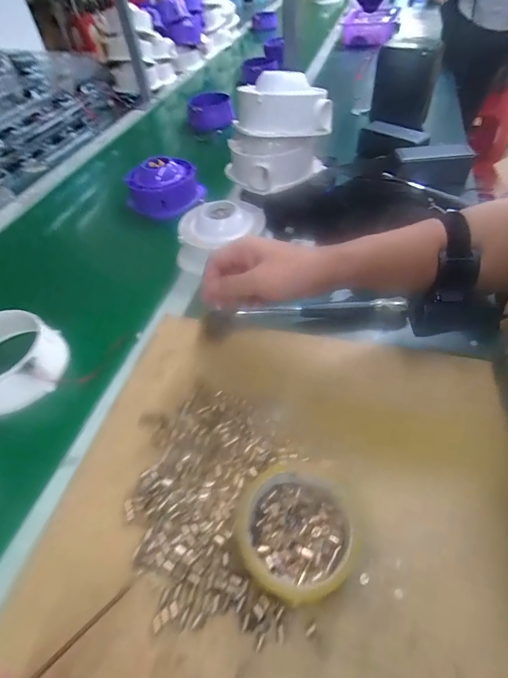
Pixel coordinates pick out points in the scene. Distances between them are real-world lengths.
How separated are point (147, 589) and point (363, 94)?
1148mm

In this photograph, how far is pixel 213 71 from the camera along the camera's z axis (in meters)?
1.438

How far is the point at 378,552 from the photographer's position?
0.294 m

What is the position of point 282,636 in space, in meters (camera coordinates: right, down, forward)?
(0.021, 0.214, 0.253)

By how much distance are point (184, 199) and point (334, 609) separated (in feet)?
2.117

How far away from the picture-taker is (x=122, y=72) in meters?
1.063

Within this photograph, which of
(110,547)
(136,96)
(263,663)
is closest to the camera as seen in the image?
(263,663)

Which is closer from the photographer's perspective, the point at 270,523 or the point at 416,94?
the point at 270,523

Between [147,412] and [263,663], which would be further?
[147,412]

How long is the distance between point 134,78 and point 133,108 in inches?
3.25

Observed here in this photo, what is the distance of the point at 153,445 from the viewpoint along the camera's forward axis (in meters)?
0.351

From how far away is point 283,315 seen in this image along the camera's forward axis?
44.7 centimetres

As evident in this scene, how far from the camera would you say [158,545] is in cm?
29.3

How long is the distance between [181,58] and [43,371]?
131.5 cm

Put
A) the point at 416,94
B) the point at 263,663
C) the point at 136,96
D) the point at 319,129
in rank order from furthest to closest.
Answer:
1. the point at 136,96
2. the point at 416,94
3. the point at 319,129
4. the point at 263,663

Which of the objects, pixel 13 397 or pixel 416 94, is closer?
pixel 13 397

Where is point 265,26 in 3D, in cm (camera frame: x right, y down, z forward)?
(5.8, -153.3, 171.9)

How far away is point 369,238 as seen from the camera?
0.345 metres

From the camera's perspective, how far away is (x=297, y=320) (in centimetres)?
44.7

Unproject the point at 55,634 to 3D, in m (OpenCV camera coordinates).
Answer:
(-0.143, 0.212, 0.252)

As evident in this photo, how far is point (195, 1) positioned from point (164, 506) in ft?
5.818

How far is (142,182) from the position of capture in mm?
652

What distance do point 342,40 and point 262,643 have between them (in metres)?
1.778
